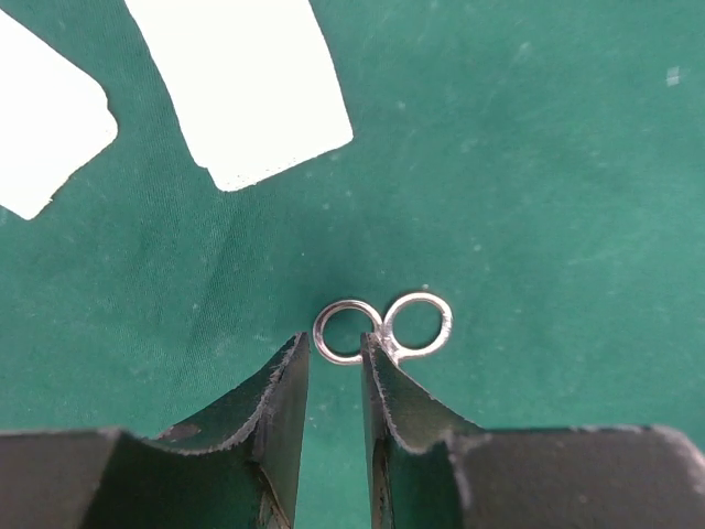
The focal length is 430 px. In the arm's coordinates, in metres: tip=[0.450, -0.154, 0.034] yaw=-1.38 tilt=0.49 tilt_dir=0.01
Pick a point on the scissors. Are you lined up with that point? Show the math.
Scissors: pixel (382, 325)
Spot straight below the gripper: (333, 319)
Gap right in the image ≈ 0.019 m
Gap up in the image ≈ -0.004 m
Image right, in the arm's axes = (cos(yaw), sin(yaw)) = (cos(-1.38), sin(-1.38)) = (0.190, -0.982)
Image up, in the arm's axes = (-sin(yaw), cos(yaw)) = (0.982, 0.190)
Move = gap right * image right + gap up * image up = 0.019 * (0.190, -0.982) + (-0.004) * (0.982, 0.190) = (0.000, -0.019) m
New position = tip + move = (0.450, -0.154) + (0.000, -0.019) = (0.450, -0.173) m
Distance to move = sqrt(0.000^2 + (-0.019)^2) = 0.019 m
Lined up (within 0.02 m)? 0.019 < 0.02, so yes
